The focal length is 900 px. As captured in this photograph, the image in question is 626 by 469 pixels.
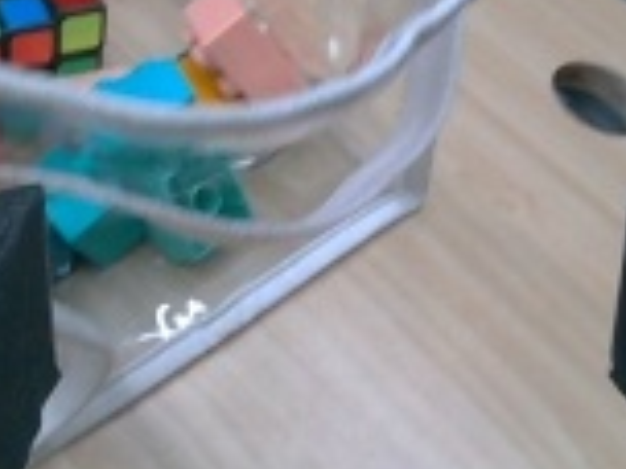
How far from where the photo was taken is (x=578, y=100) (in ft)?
1.426

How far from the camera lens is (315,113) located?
14.0 cm

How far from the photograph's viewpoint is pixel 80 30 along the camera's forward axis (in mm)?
300

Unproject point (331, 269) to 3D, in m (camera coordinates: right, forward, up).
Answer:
(0.006, 0.334, -0.012)

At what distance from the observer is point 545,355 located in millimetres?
335

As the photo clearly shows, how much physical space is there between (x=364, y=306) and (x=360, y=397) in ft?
0.118

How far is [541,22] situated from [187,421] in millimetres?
290

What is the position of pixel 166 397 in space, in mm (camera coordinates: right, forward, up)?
(-47, 287, -51)

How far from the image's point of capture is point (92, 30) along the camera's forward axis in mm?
303

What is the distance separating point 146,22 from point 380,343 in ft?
0.579

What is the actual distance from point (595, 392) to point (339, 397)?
96 millimetres

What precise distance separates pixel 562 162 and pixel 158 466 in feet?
0.739

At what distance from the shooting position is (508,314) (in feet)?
1.120

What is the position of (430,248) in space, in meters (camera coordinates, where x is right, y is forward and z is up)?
(0.045, 0.351, -0.005)

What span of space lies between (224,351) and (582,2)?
0.298 meters

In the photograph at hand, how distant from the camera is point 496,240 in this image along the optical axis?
36.2 centimetres

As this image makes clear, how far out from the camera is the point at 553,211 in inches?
14.97

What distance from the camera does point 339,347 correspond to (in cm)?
31.4
